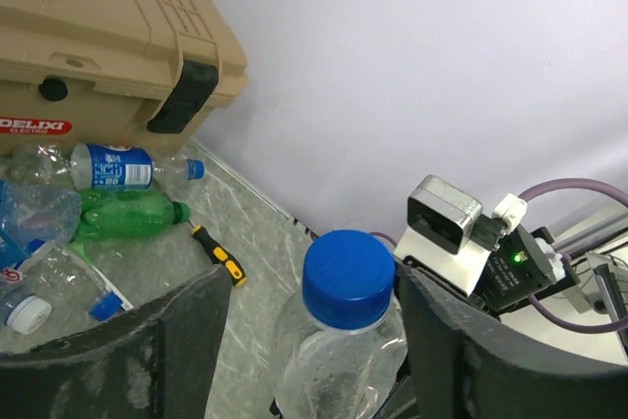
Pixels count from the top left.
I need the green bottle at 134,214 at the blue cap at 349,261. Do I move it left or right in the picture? right
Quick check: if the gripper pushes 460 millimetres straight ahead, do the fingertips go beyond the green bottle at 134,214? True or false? true
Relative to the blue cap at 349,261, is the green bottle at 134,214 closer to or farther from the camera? farther
